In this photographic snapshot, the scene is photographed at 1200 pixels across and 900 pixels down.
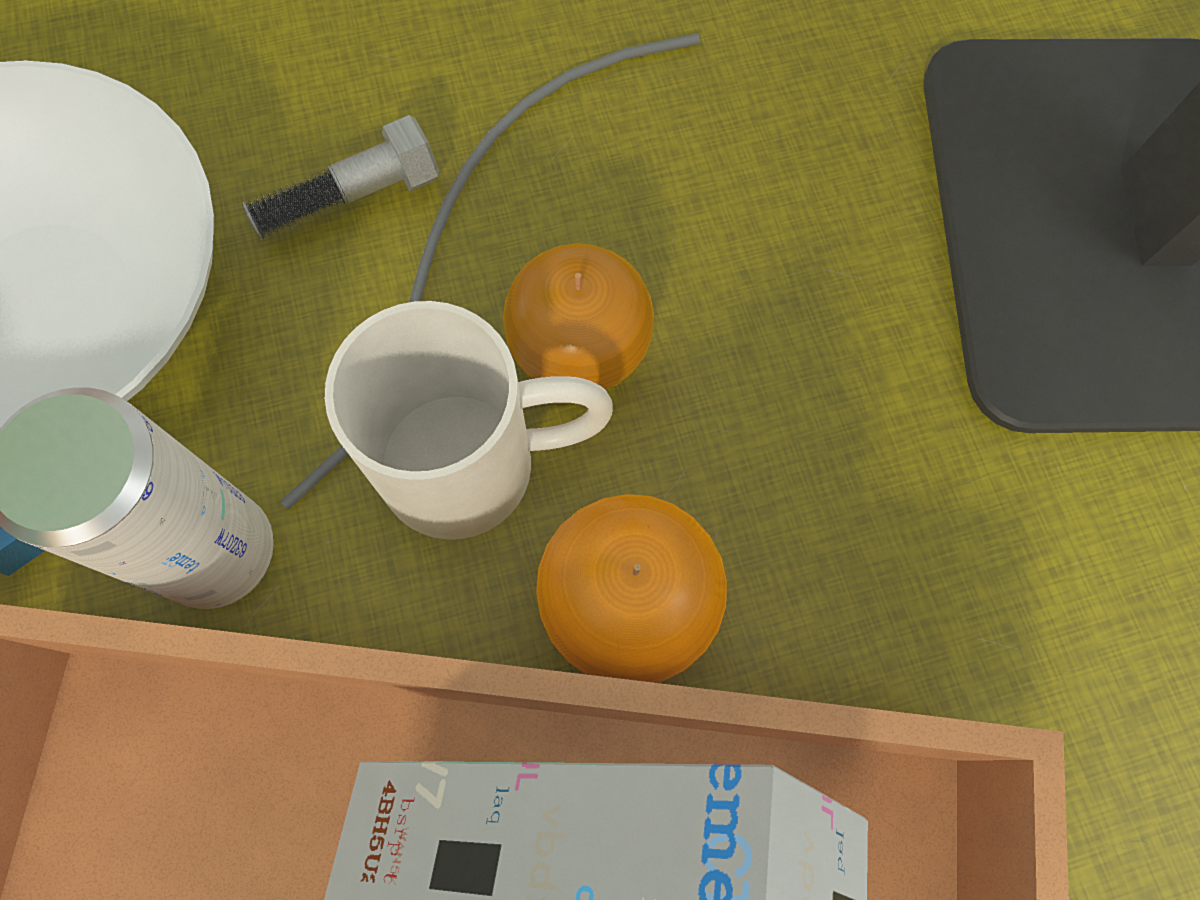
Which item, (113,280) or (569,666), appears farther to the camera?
(113,280)

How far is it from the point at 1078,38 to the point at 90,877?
62.5 cm

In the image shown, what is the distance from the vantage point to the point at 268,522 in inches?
16.73

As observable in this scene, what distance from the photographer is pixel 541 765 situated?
0.28m

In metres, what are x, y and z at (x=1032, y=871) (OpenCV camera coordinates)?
(0.147, 0.143, 0.326)

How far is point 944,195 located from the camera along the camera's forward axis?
0.48 meters

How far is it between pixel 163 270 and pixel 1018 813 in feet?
1.43

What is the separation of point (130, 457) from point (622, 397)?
0.22m

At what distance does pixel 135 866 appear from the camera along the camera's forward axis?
1.263 ft

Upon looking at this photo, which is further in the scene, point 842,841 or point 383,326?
point 383,326

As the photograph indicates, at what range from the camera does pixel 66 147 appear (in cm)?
46.9

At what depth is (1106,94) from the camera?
1.639 feet

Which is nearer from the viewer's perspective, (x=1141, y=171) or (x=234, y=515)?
(x=234, y=515)

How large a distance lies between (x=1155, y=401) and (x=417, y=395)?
0.34 metres

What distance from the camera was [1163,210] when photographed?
0.45 meters

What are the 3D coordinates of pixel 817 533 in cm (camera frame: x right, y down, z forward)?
(9.8, 3.8, 43.5)

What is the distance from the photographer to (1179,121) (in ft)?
1.44
